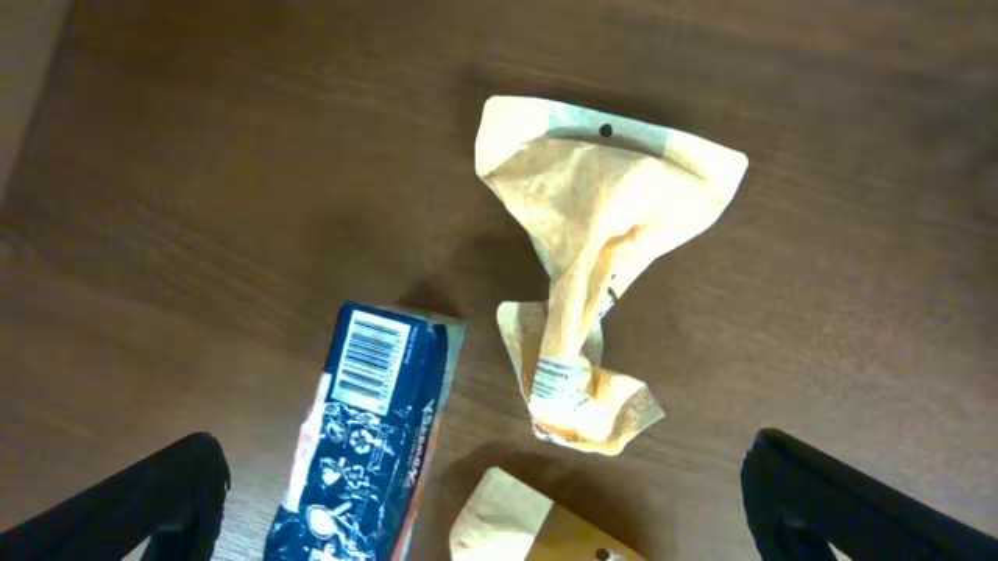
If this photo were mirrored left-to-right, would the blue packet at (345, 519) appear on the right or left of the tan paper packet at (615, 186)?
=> right
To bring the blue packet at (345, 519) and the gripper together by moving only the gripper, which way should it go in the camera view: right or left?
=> left
